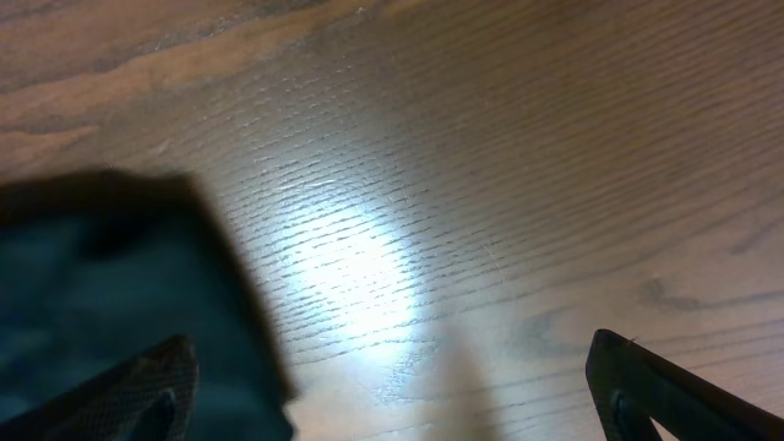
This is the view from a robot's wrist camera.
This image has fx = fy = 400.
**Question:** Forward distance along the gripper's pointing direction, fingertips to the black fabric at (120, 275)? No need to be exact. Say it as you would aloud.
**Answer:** Ten centimetres

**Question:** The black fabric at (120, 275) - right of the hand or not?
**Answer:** Nope

